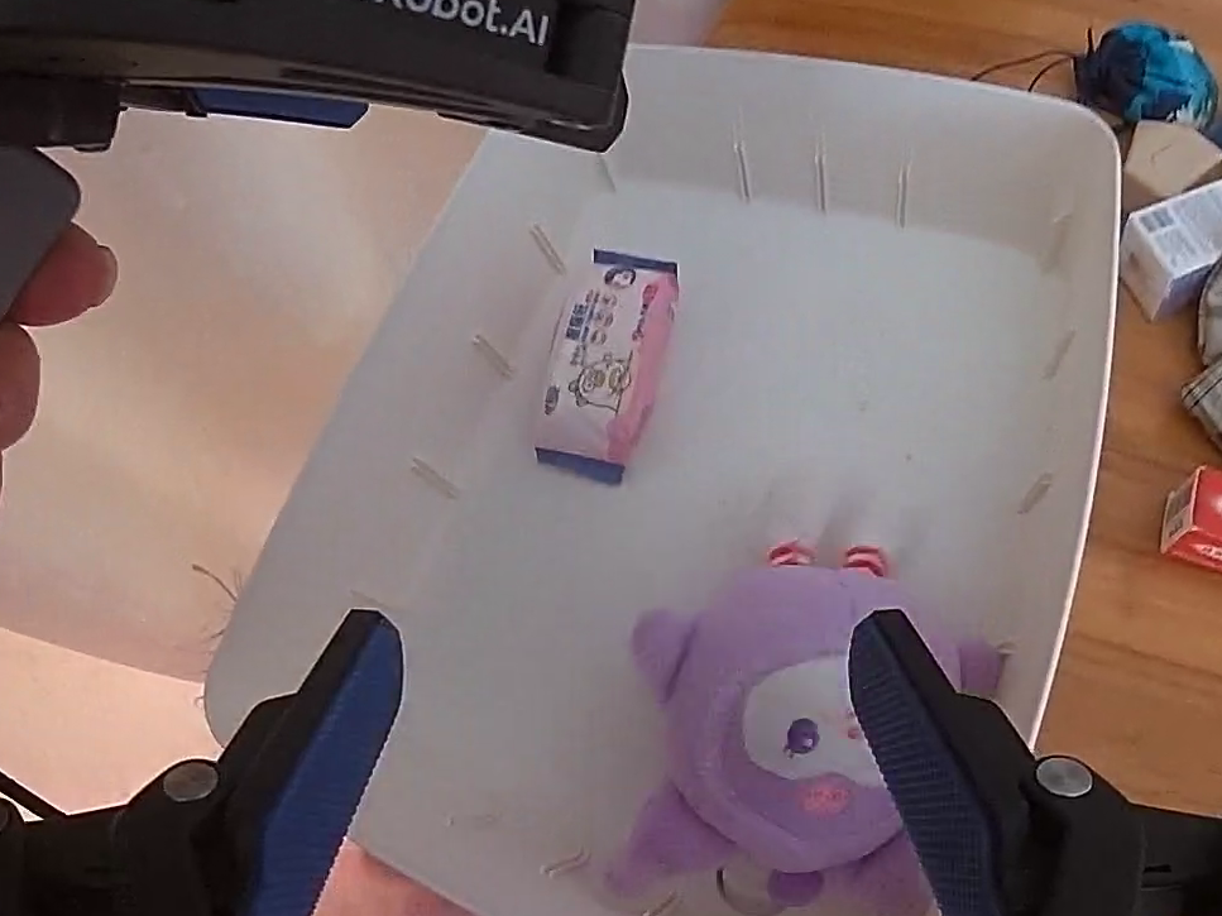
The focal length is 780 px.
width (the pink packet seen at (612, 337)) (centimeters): 4.5
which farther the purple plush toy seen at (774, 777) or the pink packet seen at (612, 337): pink packet
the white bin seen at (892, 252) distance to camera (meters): 0.291
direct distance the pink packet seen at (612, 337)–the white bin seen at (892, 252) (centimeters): 11.8
